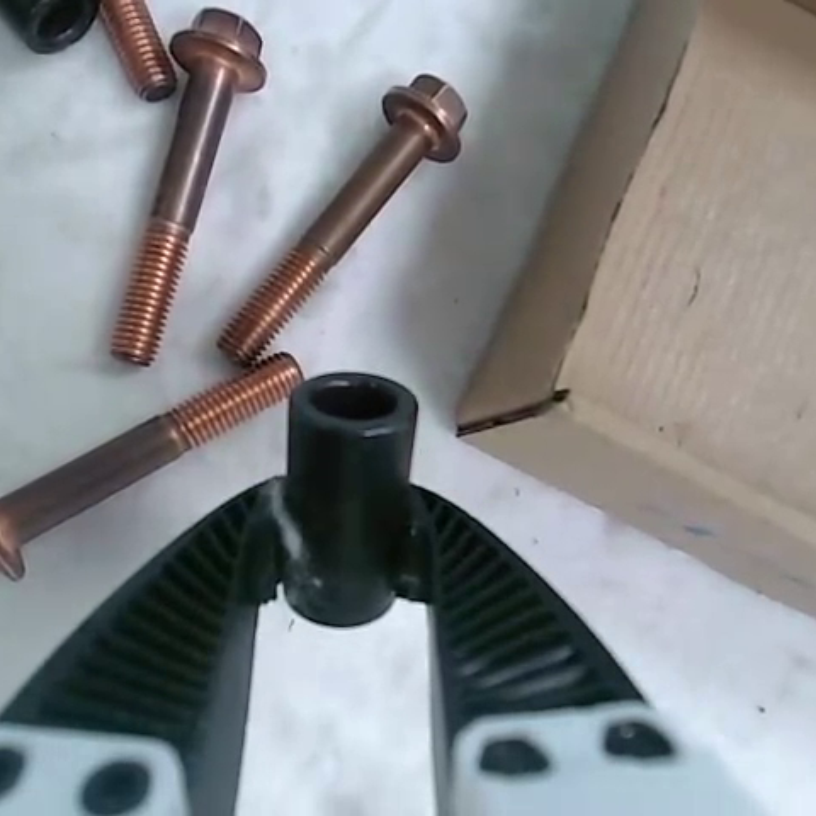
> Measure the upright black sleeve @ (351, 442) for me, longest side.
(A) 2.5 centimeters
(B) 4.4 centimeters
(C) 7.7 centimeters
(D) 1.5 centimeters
(B)
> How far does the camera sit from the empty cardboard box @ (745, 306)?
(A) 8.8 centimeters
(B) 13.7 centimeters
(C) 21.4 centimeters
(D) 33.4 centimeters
(C)
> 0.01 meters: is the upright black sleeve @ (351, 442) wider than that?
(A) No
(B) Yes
(B)
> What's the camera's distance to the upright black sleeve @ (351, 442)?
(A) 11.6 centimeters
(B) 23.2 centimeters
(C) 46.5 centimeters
(A)
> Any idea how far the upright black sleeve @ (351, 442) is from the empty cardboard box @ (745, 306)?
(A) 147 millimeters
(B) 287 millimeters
(A)
